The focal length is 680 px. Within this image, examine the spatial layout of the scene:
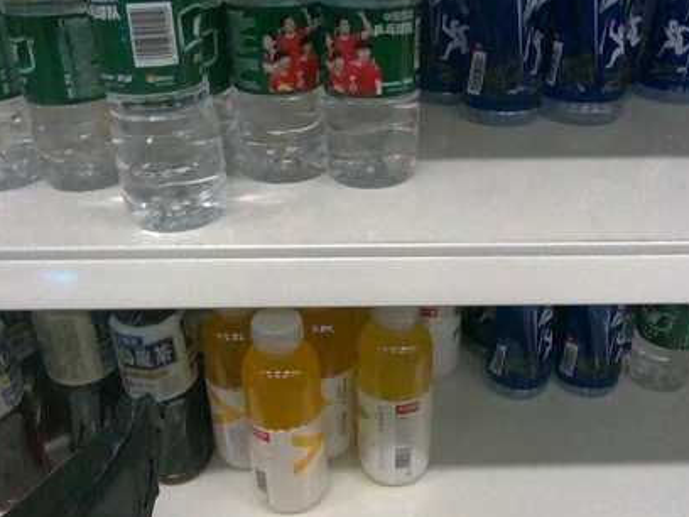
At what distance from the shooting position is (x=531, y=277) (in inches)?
15.25

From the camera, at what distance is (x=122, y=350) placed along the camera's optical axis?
0.550m

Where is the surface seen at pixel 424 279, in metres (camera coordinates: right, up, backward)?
(0.046, -0.012, -0.387)

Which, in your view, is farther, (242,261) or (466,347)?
(466,347)

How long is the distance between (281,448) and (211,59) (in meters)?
0.299

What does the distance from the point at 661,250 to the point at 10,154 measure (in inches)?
16.50

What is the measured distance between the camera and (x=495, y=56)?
0.544 metres

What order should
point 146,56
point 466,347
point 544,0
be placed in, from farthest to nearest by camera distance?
point 466,347 > point 544,0 > point 146,56

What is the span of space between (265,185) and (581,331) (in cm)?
38.6

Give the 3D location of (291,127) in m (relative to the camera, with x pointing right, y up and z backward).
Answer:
(-0.035, 0.087, -0.450)

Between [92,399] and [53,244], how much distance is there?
249 mm

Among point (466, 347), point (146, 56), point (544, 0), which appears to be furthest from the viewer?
point (466, 347)

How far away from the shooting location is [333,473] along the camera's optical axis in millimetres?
620

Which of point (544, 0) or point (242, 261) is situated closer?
point (242, 261)

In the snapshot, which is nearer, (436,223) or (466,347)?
(436,223)

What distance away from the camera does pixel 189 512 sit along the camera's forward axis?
1.944 ft

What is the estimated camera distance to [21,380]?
0.579 m

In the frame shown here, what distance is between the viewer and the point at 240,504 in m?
0.598

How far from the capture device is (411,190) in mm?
456

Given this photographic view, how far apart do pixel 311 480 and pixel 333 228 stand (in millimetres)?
260

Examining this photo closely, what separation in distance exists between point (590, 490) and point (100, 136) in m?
0.504

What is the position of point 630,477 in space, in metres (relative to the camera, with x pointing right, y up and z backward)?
(0.265, -0.203, -0.612)

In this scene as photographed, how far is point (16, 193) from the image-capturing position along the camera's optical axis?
0.464m
